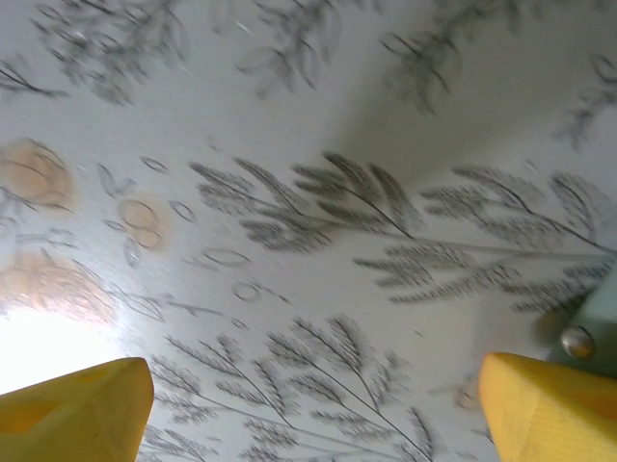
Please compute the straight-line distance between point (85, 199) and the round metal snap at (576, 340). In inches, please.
It's about 4.6 in.
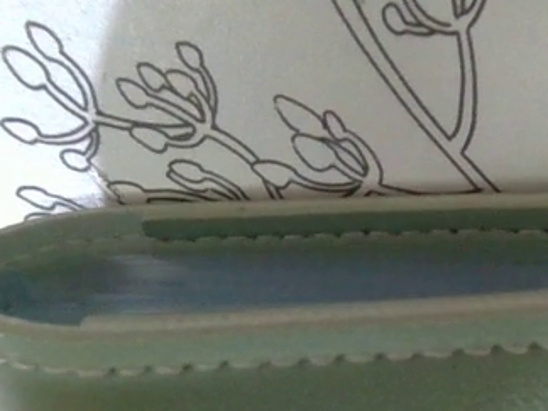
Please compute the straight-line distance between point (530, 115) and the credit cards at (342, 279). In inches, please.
It's about 1.0 in.
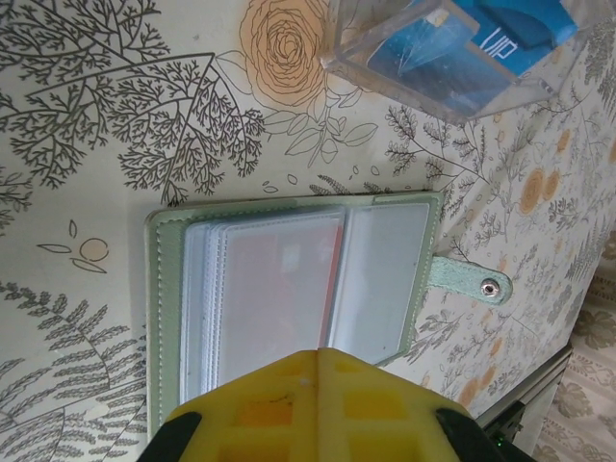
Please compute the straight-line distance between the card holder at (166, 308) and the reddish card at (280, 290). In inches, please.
It's about 1.7 in.
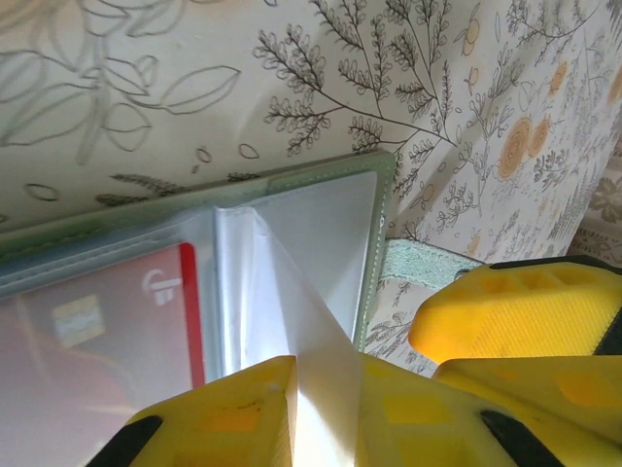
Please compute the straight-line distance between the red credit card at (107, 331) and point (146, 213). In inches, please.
It's about 1.1 in.
